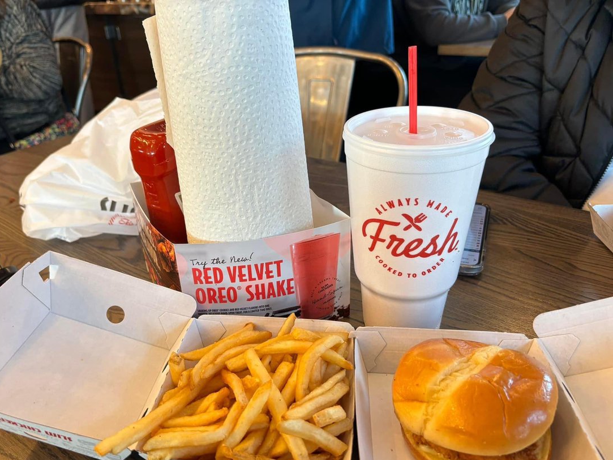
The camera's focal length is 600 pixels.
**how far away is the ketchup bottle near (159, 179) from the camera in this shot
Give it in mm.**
531 millimetres

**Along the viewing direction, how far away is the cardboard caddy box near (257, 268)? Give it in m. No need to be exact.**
0.50 metres

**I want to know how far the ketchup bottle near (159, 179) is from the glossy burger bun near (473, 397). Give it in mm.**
314 millimetres

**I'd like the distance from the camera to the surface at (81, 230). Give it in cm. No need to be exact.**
71 centimetres

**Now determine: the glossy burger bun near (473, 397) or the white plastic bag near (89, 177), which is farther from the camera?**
the white plastic bag

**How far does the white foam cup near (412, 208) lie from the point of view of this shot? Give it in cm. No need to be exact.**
44 centimetres

